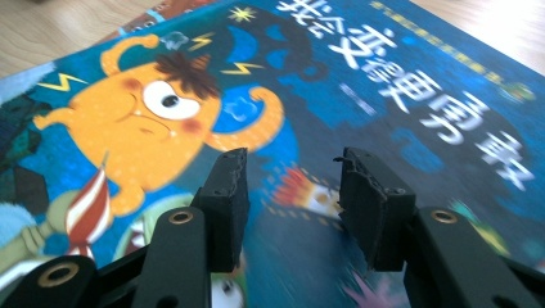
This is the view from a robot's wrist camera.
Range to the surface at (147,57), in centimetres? 16.2 cm
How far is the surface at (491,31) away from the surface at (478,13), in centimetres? 2.4 cm
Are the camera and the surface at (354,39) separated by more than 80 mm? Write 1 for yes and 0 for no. 1
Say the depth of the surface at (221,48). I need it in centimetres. 16.4 cm
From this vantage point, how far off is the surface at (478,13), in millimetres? 224 mm
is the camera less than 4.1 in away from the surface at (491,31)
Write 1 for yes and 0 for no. 0
